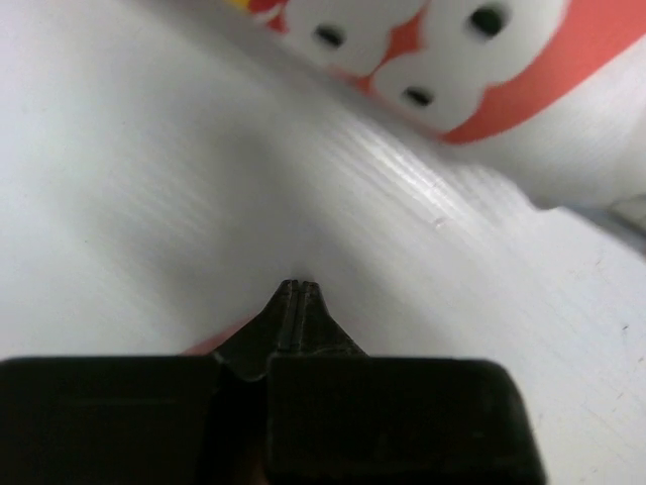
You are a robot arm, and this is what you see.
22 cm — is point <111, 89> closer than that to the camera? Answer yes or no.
yes
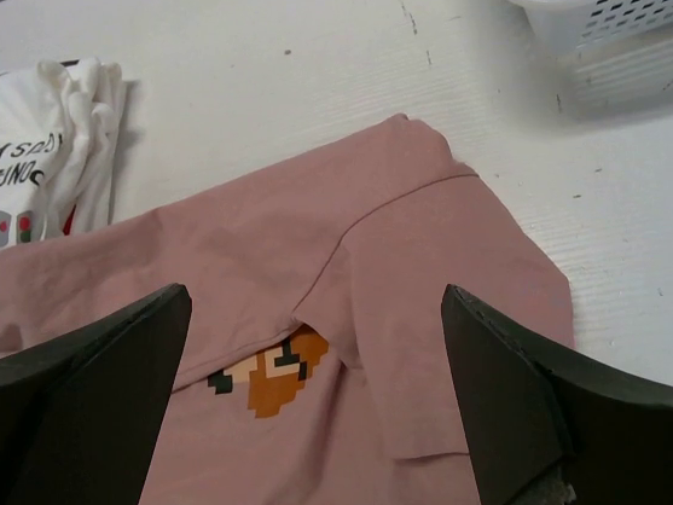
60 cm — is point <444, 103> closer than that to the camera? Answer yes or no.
yes
